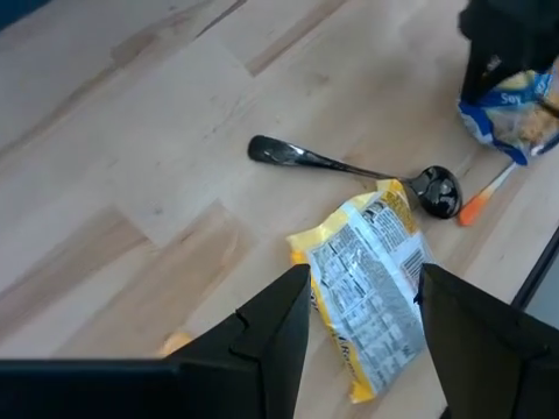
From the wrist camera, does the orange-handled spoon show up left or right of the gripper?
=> right
